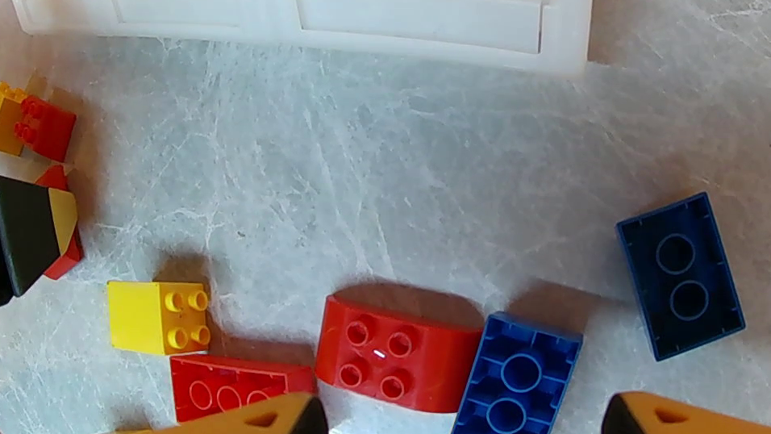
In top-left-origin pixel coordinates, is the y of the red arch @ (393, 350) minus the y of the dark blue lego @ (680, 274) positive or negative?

positive

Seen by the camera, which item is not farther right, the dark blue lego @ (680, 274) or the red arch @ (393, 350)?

the red arch

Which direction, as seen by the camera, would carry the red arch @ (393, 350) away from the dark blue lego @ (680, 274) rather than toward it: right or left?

left

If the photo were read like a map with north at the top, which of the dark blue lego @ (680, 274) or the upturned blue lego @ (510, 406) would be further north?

the dark blue lego

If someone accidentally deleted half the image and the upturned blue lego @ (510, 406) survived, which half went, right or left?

left

